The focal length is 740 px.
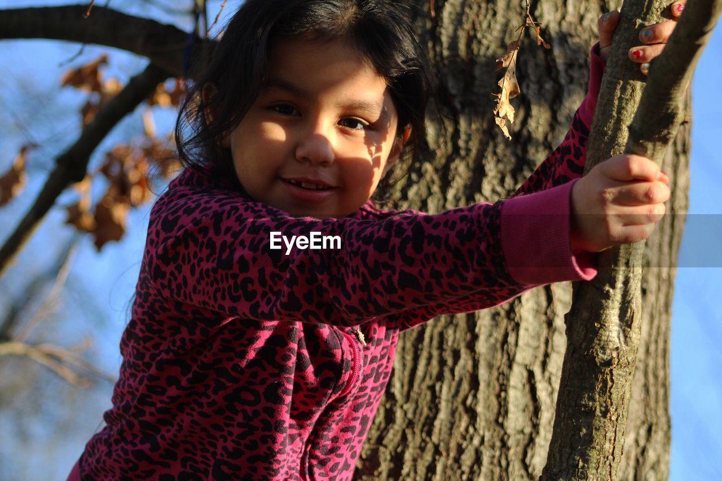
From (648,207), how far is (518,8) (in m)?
1.29

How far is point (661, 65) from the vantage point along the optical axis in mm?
1018

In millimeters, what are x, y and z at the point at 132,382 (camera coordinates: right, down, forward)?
(-570, 355, 1842)

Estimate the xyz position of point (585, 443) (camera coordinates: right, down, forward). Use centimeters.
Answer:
(36, 33, 120)

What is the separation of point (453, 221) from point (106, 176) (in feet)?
12.6

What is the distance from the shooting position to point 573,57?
2.13 metres

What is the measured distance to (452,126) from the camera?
214 centimetres

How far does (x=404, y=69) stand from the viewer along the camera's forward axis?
1815 mm

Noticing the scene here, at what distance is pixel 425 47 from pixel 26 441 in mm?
7381

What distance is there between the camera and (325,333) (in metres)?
1.68

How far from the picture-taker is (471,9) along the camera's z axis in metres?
2.17

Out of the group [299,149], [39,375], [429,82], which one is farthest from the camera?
[39,375]

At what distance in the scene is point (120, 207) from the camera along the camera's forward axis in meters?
4.23

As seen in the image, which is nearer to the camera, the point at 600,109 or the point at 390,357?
the point at 600,109

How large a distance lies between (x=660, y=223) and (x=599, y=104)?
3.61 feet

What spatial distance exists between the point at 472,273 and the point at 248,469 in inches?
33.8

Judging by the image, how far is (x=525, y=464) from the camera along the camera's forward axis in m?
2.00

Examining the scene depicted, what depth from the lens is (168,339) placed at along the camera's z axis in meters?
1.73

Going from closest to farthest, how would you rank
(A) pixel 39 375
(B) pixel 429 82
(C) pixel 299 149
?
(C) pixel 299 149 → (B) pixel 429 82 → (A) pixel 39 375

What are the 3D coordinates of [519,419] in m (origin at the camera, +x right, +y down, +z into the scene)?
(0.43, 0.49, 2.01)

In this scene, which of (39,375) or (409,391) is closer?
(409,391)

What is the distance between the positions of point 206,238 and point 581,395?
74 centimetres

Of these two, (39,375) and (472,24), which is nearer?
(472,24)
